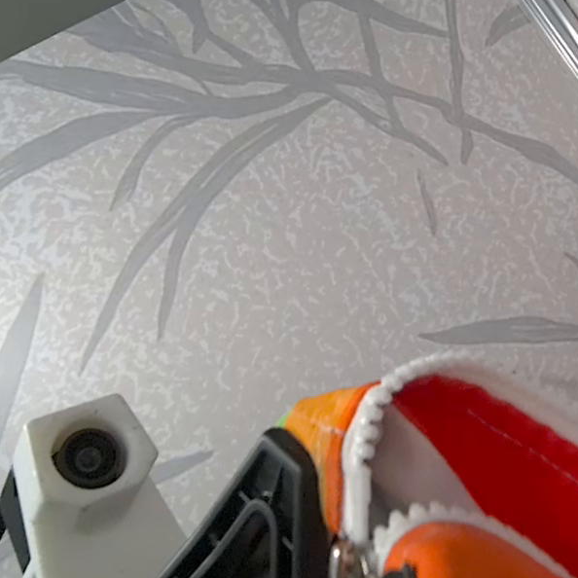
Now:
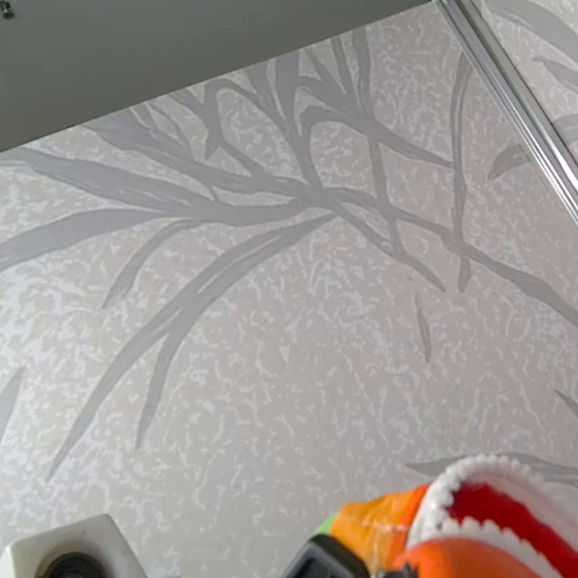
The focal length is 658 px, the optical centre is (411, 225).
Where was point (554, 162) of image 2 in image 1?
[554, 19]
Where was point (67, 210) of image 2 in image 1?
[64, 118]
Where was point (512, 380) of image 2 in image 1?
[520, 247]
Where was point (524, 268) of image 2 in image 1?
[528, 134]
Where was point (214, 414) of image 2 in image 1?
[229, 301]
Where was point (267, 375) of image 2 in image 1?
[276, 261]
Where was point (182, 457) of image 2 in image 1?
[203, 344]
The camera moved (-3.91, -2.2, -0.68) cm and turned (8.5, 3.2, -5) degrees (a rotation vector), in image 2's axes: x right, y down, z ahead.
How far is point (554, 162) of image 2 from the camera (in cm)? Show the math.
Match in image 1: (554, 19)
Lens distortion: small, but non-square pixels can throw off triangulation
Depth by eye: about 83.4 cm
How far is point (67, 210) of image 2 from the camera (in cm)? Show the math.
Match in image 1: (64, 118)
Lens distortion: small, but non-square pixels can throw off triangulation
Depth by eye: about 71.6 cm
